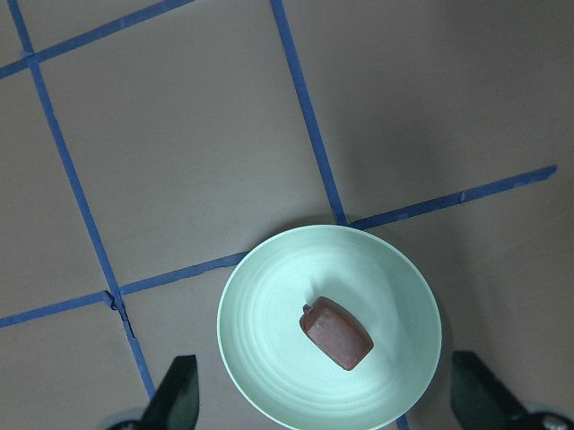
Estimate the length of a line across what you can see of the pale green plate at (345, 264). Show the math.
Real size: about 19.7 cm
Opposite edges: (218, 327), (439, 327)
Apparent size = 439 - 218 = 221 px
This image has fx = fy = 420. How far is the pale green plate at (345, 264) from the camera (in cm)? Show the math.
Distance from the camera = focal length * real size / apparent size = 420 * 19.7 / 221 = 37.4 cm
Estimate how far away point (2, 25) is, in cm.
40.2
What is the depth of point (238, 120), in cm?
38.2
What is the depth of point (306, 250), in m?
0.380
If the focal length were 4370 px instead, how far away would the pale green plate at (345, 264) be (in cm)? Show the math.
Distance from the camera = focal length * real size / apparent size = 4370 * 19.7 / 221 = 389.5 cm
